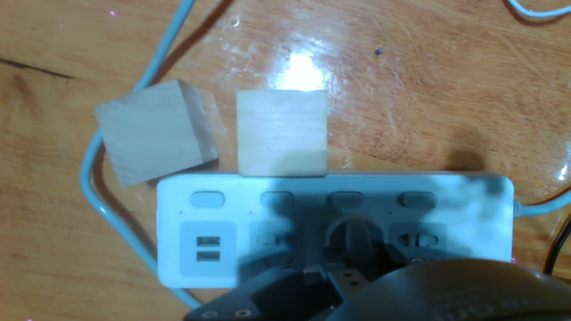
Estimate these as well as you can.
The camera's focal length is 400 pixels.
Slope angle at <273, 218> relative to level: 3°
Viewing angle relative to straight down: 3°
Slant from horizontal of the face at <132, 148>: 4°
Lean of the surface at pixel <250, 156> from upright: 85°
